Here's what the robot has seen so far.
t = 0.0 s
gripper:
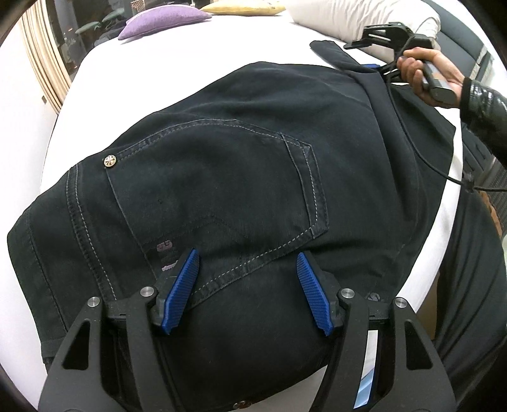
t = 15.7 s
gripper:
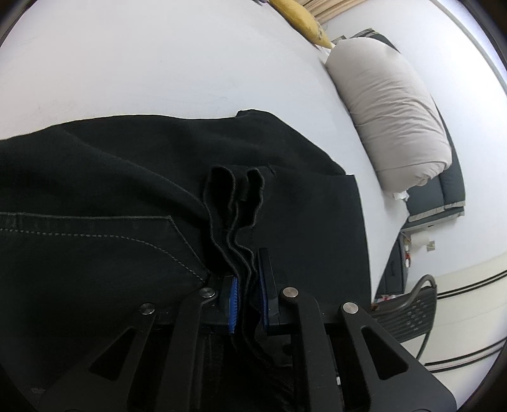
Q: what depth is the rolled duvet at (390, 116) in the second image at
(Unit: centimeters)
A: 45.0 cm.
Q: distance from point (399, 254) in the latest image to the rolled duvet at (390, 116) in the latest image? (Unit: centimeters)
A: 145.7 cm.
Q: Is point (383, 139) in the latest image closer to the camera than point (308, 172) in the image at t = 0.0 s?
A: No.
